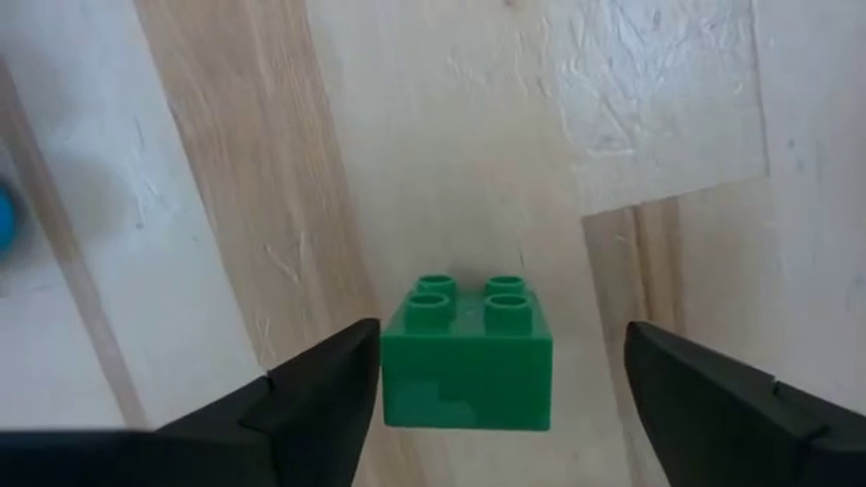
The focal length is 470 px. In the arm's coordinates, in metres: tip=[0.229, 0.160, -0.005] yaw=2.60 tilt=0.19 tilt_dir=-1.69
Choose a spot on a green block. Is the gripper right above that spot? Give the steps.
Green block: at (465, 341)
Spot straight below the gripper: (505, 338)
Gap right in the image ≈ -0.007 m
Gap up in the image ≈ 0.008 m
Image right, in the arm's axes = (cos(yaw), sin(yaw)) = (cos(2.60), sin(2.60)) = (-0.857, 0.516)
Image up, in the arm's axes = (-sin(yaw), cos(yaw)) = (-0.516, -0.857)
Move = gap right × image right + gap up × image up = -0.007 × (-0.857, 0.516) + 0.008 × (-0.516, -0.857) = (0.002, -0.010) m
Goal = tip + move = (0.229, 0.160) + (0.002, -0.010) = (0.231, 0.150) m
Distance to move = √(0.002² + (-0.010)²) = 0.010 m
Lined up (within 0.02 m)? 0.010 < 0.02, so yes
